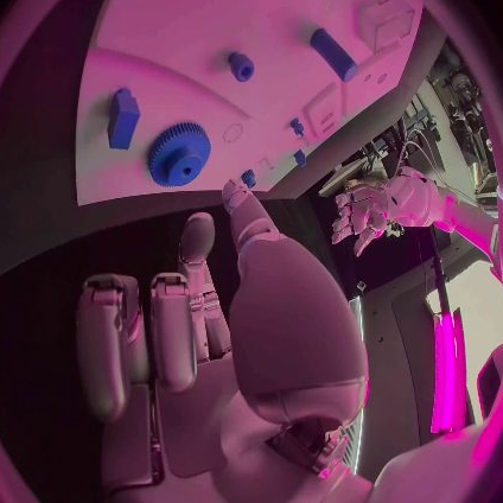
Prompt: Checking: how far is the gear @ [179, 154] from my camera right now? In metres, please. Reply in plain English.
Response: Measured from the camera, the gear @ [179, 154] is 0.117 m away.

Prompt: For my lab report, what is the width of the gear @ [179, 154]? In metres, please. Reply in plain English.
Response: A grasp on the gear @ [179, 154] requires a jaw opening of about 0.057 m.

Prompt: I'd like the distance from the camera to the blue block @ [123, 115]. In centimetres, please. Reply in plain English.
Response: Along the camera's viewing axis, the blue block @ [123, 115] is 5.6 cm out.

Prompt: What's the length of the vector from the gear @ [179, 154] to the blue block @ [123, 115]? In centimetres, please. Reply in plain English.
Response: The direct distance between the gear @ [179, 154] and the blue block @ [123, 115] works out to 6.3 cm.

